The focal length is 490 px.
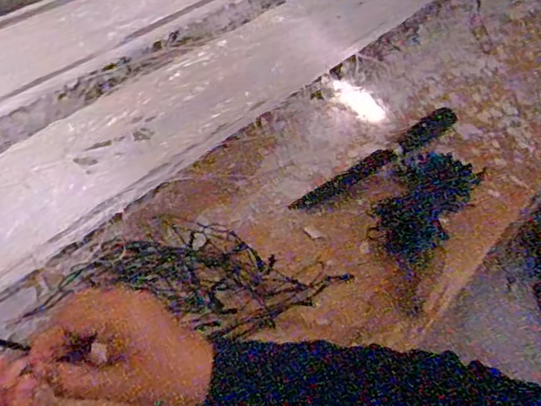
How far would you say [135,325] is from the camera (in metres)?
0.449

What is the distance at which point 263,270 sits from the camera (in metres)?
0.481

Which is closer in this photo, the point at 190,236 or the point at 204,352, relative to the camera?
the point at 204,352

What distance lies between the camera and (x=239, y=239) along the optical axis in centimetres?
50.5

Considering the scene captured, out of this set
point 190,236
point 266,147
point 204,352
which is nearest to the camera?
point 204,352

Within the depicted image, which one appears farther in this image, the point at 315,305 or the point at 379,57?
the point at 379,57

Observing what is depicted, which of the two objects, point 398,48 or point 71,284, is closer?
point 71,284

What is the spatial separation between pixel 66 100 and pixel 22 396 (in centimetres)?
33.4

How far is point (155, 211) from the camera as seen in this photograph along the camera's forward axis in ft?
1.704

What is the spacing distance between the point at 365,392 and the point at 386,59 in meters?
0.482

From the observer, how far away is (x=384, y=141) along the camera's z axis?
2.011 feet

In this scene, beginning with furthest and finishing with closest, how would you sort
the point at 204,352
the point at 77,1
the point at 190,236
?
the point at 77,1 → the point at 190,236 → the point at 204,352

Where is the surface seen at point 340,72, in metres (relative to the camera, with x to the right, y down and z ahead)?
(0.097, -0.180, 0.680)

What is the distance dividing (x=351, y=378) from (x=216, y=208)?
222mm

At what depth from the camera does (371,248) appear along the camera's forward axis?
0.501m

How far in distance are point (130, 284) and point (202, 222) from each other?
0.094m

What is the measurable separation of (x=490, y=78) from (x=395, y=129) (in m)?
0.207

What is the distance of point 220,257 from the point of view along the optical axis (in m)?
0.491

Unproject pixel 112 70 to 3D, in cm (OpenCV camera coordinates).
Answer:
(-19.4, -16.4, 62.1)

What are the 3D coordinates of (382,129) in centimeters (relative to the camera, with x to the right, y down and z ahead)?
(14.5, -9.5, 62.9)

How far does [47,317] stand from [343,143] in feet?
1.239

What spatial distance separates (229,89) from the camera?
22.88 inches

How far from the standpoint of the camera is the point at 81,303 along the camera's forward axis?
18.04 inches
